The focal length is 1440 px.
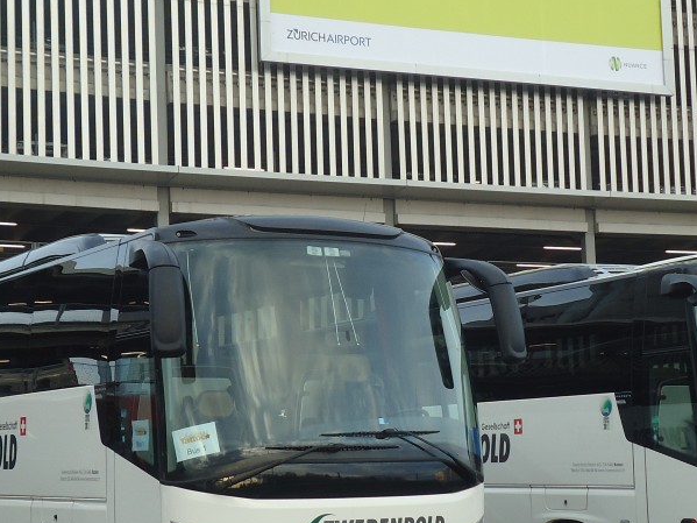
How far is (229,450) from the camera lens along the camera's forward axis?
9478 mm

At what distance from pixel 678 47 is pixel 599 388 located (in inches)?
1343

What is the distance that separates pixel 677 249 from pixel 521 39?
9.74 meters

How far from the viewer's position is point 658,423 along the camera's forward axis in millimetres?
12734

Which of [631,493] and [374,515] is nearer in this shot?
[374,515]

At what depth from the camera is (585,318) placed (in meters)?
13.9

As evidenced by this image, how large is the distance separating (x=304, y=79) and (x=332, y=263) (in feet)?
104

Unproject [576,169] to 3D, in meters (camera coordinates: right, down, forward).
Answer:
(6.98, -2.81, 44.09)

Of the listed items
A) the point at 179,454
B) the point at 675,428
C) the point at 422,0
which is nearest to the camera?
the point at 179,454

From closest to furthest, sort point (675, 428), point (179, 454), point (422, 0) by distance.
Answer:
point (179, 454) < point (675, 428) < point (422, 0)

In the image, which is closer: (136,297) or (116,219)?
(136,297)

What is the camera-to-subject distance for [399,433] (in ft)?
32.7

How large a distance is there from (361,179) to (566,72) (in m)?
7.05

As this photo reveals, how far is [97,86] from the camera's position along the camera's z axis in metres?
40.2

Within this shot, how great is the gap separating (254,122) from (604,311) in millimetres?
28323

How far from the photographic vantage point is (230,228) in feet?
33.2

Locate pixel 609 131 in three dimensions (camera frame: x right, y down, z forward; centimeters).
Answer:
(804, -402, 4451)

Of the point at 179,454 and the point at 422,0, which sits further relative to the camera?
the point at 422,0

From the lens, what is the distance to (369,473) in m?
9.76

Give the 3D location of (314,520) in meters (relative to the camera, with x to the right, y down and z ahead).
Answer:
(-0.23, 1.72, 9.56)

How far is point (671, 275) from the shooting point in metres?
12.3

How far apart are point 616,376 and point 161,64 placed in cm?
2939

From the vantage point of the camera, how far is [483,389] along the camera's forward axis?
15767mm
